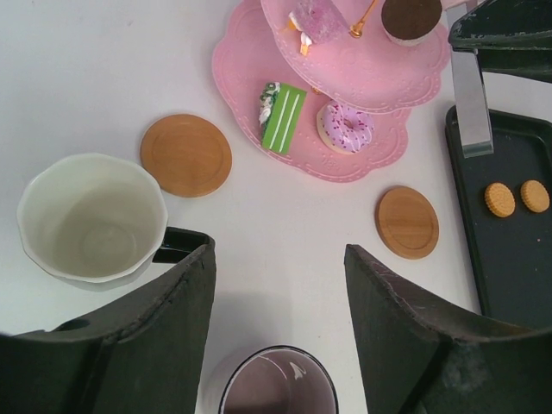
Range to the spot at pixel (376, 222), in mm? The depth is 430 mm.
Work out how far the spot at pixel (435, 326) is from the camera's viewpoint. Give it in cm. Around 7 cm.
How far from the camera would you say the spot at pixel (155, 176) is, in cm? I'd say 36 cm.
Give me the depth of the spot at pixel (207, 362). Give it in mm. Maybe 327 mm.
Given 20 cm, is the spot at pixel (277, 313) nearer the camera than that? Nope.
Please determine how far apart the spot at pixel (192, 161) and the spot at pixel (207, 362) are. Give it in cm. Estimated: 19 cm.
